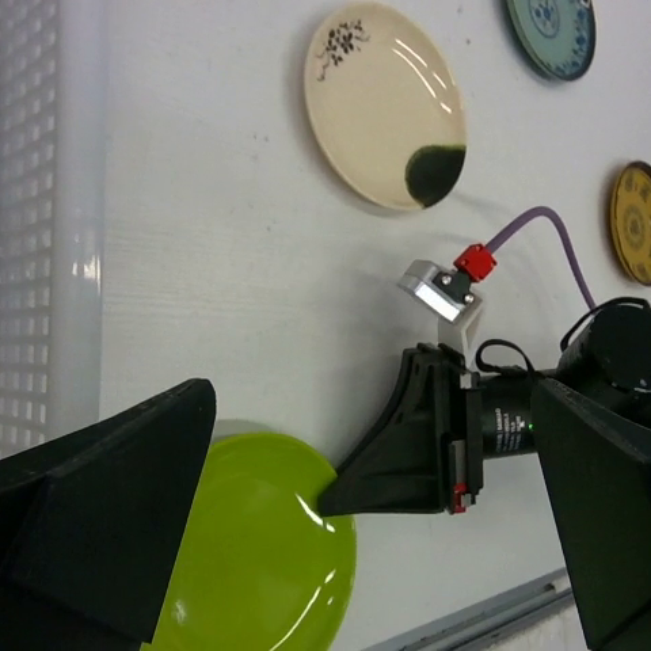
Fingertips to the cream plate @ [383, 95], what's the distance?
Approximately 307 mm.
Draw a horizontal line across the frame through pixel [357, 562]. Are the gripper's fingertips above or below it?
In the frame, the gripper's fingertips are above pixel [357, 562].
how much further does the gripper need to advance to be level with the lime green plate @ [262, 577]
The lime green plate @ [262, 577]: 5 mm.
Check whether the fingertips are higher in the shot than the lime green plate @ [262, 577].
Yes.
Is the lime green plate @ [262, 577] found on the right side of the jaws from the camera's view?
no
